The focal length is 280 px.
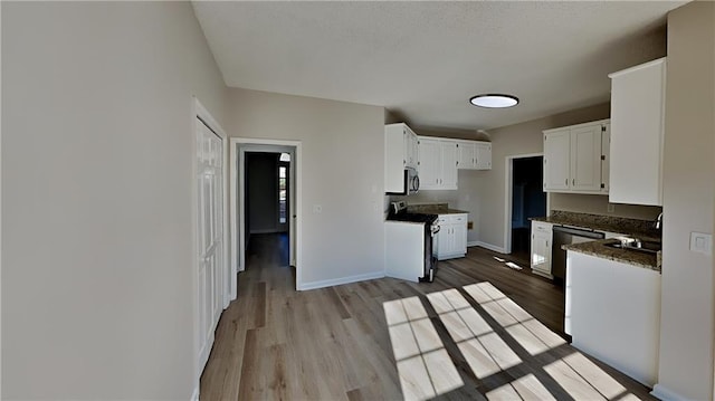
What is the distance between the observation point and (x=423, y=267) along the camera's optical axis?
13.6 ft

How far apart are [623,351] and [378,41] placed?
314cm

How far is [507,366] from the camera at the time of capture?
2258 millimetres

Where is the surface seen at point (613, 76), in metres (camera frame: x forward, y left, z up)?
(2.30, -2.10, 1.02)

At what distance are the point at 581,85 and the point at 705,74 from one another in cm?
177

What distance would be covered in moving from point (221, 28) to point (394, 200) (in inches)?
153

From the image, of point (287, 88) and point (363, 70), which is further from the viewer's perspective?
point (287, 88)

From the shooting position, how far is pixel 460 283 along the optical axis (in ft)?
13.6

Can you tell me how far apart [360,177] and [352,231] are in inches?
32.1

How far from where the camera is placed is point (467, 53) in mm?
2502

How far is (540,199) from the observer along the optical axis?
8.77m

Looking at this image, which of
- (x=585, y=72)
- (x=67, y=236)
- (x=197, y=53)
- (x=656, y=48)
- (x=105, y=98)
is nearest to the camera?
(x=67, y=236)

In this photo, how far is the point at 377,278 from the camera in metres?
4.30

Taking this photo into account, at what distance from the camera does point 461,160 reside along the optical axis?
5727 millimetres

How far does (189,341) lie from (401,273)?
120 inches

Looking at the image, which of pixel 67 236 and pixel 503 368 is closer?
pixel 67 236

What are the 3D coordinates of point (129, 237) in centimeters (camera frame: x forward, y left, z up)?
(105, 85, -14)

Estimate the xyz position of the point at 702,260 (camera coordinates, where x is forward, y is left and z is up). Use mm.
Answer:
(1762, -2158, -378)

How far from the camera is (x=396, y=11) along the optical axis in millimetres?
1906

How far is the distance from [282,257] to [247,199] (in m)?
2.79

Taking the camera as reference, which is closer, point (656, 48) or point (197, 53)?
point (197, 53)

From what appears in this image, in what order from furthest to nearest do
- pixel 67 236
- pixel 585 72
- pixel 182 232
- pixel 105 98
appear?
pixel 585 72 > pixel 182 232 > pixel 105 98 > pixel 67 236

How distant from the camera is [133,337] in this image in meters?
1.07
